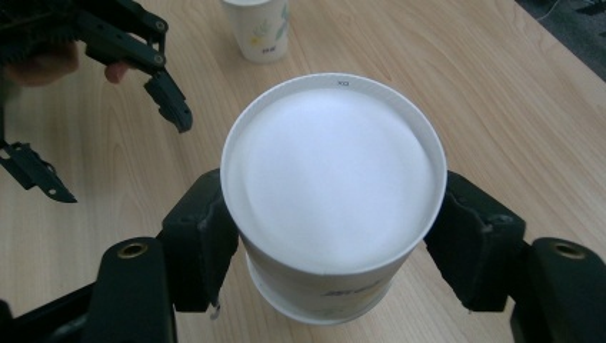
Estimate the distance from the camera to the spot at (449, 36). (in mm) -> Around 344 mm.
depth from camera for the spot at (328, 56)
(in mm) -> Somewhere near 341 mm.
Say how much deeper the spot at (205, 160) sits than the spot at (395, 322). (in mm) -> The spot at (205, 160) is farther by 66 mm.
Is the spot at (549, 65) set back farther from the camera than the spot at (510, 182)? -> Yep.
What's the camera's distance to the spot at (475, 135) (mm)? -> Close to 290 mm.
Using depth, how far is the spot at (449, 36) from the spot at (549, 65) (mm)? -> About 104 mm.
